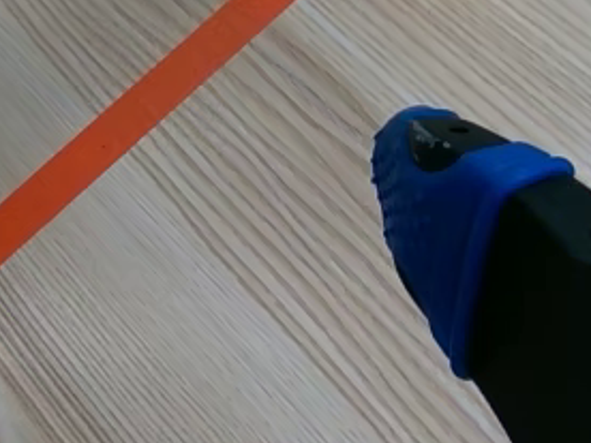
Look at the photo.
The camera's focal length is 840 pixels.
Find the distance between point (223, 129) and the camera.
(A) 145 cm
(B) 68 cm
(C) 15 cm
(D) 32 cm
D

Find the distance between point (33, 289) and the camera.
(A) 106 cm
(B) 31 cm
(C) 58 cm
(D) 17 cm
B

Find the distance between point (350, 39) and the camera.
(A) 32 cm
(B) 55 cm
A

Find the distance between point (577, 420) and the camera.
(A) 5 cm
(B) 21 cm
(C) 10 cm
C

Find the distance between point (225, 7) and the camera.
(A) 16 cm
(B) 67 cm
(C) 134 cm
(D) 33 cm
D

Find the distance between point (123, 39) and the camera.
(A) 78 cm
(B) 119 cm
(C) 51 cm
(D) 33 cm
D

